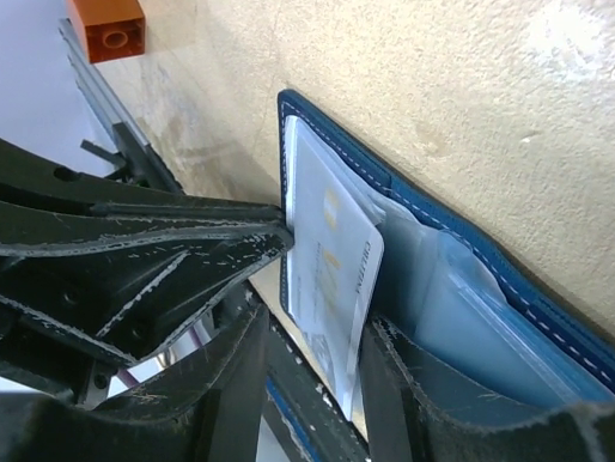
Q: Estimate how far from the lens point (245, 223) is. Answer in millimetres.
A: 164
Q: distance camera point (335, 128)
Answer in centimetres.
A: 13.1
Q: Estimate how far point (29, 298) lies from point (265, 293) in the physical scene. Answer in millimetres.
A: 113
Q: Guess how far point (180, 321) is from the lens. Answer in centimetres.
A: 18.1
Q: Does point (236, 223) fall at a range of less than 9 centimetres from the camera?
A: No
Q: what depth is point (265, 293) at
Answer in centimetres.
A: 24.2
